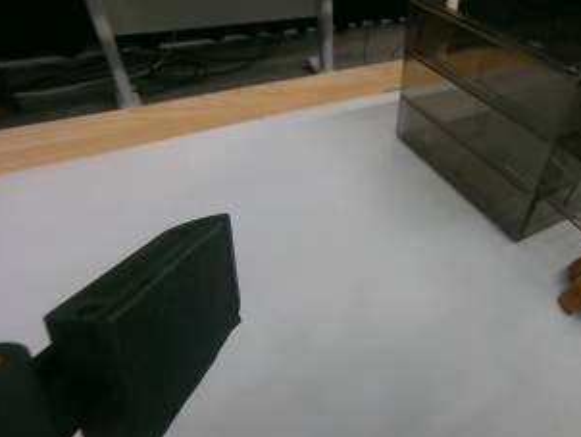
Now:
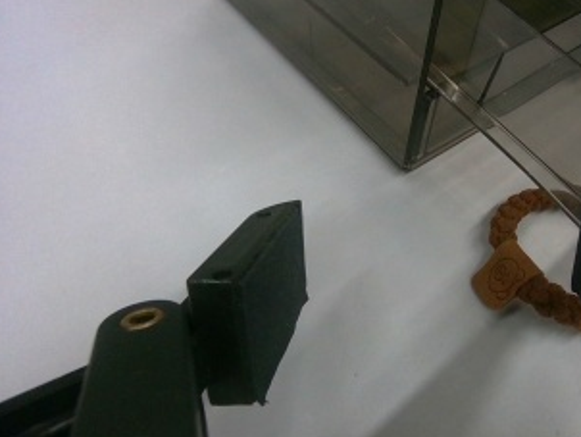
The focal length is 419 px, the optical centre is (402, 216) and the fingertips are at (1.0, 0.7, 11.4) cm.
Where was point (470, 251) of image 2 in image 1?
[556, 285]
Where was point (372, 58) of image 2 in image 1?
[503, 179]
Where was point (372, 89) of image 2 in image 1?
[496, 194]
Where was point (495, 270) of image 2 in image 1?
[572, 292]
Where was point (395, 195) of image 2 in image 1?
[509, 254]
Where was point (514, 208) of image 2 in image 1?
out of view
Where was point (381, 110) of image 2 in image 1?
[501, 206]
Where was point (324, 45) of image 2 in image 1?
[467, 169]
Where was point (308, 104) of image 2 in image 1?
[453, 202]
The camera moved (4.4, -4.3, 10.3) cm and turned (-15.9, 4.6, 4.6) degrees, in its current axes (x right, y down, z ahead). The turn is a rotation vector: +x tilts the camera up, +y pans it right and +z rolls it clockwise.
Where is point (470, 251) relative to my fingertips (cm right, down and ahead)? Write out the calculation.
In image 1: (556, 285)
Lens distortion: small
Without the rotation = (556, 285) rotated by (15.9, -4.6, -4.6) degrees = (519, 157)
Shift in y = 157 - 251 = -94 px
Pixels from centre = 157 - 216 = -59 px
Depth = (focal length * move down - pixels from centre * move ahead) / shift = (419 * (-4.3) - (-59) * 10.3) / (-94) = (-1801.7 - (-607.7)) / (-94) = -1194 / (-94) = 12.7 cm
Right of the camera = (x - centre x) * depth / focal length = (470 - 402) * 12.7 / 419 = 2.1 cm
Down from the camera = (y - centre y) * depth / focal length = (251 - 216) * 12.7 / 419 = 1.1 cm
Offset = (right, down, depth) - fingertips = (2.1, 1.1, 12.7) - (1.0, 0.7, 11.4) = (1.1, 0.4, 1.3) cm
Would the fingertips close on that exact spot? maybe
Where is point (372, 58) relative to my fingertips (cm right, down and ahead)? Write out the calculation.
In image 1: (503, 179)
Lens distortion: small
Without the rotation = (503, 179) rotated by (15.9, -4.6, -4.6) degrees = (465, 50)
Shift in x = 465 - 372 = 93 px
Pixels from centre = 465 - 402 = 63 px
Depth = (focal length * move right - pixels from centre * move ahead) / shift = (419 * 4.4 - 63 * 10.3) / 93 = (1843.6 - 648.9) / 93 = 1194.7 / 93 = 12.8 cm
Right of the camera = (x - centre x) * depth / focal length = (372 - 402) * 12.8 / 419 = -0.9 cm
Down from the camera = (y - centre y) * depth / focal length = (58 - 216) * 12.8 / 419 = -4.8 cm
Offset = (right, down, depth) - fingertips = (-0.9, -4.8, 12.8) - (1.0, 0.7, 11.4) = (-1.9, -5.5, 1.4) cm
Would the fingertips close on that exact spot? no
